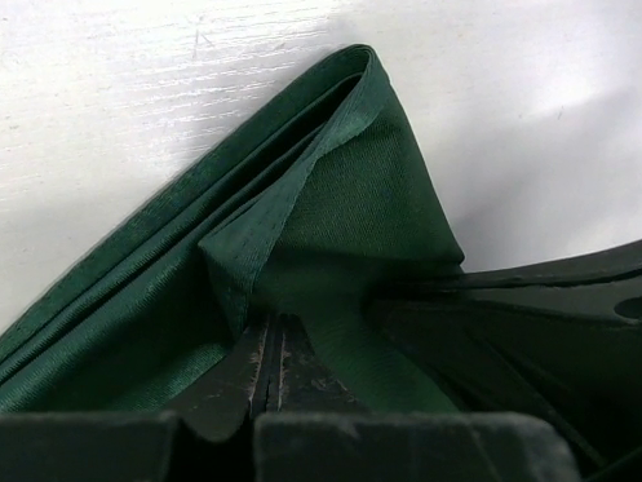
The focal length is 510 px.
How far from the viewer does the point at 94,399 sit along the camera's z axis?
0.136m

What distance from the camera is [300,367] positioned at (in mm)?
98

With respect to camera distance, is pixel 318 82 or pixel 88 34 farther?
pixel 318 82

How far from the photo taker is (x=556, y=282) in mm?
138

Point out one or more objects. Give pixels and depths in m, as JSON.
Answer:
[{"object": "fabric", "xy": [333, 209], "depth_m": 0.148}]

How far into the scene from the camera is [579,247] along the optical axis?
0.233 meters

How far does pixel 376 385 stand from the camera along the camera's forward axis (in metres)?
0.184

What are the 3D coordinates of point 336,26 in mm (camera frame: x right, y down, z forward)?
(4, -58, 140)

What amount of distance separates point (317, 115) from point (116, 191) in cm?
5.8

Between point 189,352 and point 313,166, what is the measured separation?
0.065 metres

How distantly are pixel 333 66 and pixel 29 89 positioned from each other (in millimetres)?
77

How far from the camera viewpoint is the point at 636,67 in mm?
207

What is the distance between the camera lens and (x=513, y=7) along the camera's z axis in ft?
0.547

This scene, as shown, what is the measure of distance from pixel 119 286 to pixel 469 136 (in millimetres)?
123

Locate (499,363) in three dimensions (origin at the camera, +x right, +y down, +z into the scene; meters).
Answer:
(0.051, 0.035, 0.146)

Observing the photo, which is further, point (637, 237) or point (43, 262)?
point (637, 237)

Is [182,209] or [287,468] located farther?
[182,209]

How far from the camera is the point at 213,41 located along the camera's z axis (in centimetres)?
12.6
